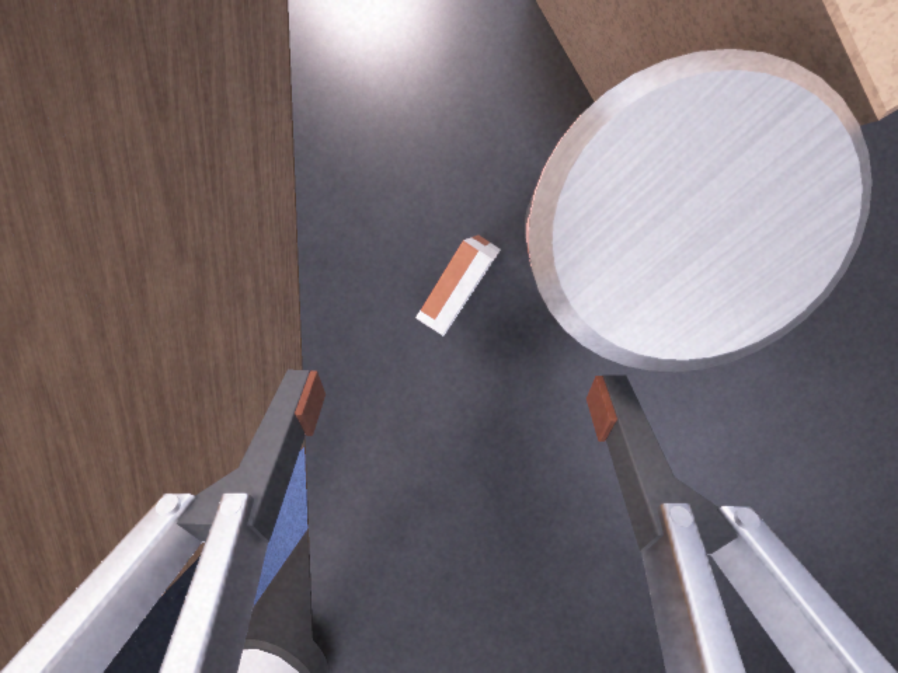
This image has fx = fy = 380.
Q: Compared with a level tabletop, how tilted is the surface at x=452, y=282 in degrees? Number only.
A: 0
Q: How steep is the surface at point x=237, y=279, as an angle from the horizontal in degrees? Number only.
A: 90
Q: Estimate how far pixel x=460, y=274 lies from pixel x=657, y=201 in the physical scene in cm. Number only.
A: 9.4
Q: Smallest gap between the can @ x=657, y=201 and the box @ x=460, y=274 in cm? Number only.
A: 1.4
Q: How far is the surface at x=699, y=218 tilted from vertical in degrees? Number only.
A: 90
